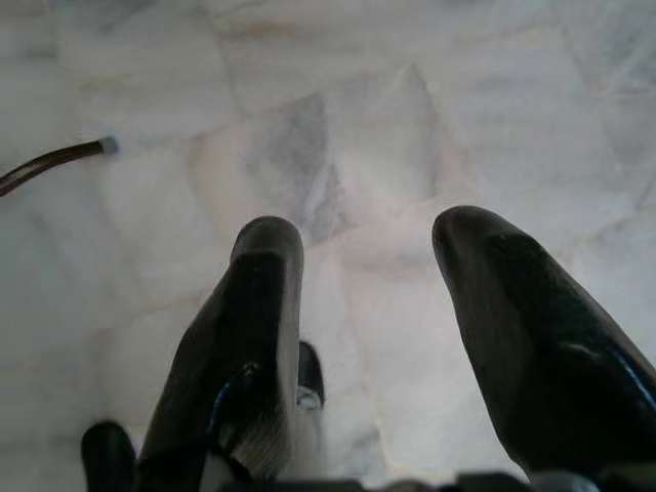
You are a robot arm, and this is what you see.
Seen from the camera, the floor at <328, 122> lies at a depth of 0.707 m.
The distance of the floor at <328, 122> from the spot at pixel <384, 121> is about 0.097 m.
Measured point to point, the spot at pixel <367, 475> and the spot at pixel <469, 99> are 0.639 m apart.
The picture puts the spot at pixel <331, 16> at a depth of 0.747 m.
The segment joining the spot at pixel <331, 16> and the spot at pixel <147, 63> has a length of 0.345 m.
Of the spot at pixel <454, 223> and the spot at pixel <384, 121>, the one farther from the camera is the spot at pixel <384, 121>.
